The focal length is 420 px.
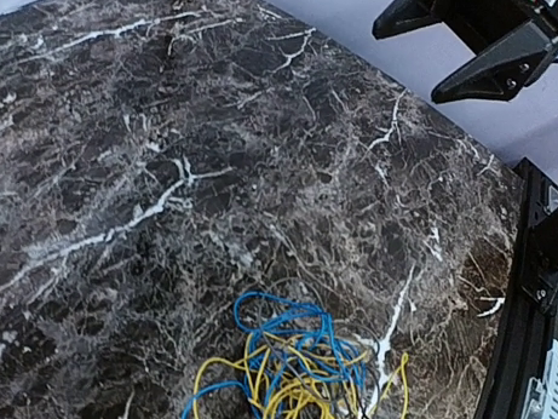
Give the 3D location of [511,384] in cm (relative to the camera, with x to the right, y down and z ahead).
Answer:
(23.1, 16.7, 33.9)

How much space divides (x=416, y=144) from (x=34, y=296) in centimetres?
46.2

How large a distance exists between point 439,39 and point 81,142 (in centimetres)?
54.4

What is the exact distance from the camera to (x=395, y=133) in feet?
1.68

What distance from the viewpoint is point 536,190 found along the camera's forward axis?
573mm

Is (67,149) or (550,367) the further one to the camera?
(550,367)

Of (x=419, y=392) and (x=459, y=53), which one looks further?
(x=459, y=53)

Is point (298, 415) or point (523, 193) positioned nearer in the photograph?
point (298, 415)

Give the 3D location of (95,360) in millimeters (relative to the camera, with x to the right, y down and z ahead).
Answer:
(-121, 98, 242)

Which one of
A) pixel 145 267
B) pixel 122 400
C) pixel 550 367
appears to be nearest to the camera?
pixel 122 400

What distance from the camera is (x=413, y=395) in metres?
0.30

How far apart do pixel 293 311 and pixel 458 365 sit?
164mm

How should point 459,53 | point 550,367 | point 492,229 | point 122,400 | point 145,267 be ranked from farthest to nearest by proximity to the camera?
point 459,53 → point 492,229 → point 550,367 → point 145,267 → point 122,400

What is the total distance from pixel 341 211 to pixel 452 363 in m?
0.18

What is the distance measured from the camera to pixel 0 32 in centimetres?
40.2

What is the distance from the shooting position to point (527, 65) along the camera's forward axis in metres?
0.22

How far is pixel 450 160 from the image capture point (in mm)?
523

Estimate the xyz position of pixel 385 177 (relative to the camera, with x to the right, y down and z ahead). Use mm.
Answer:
(118, -36, 450)

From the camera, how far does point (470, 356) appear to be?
13.53 inches

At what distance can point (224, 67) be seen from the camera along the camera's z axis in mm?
479

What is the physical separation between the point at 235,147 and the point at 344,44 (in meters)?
0.40

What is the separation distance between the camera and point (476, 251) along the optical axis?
43.2 cm

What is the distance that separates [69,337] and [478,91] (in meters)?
0.31
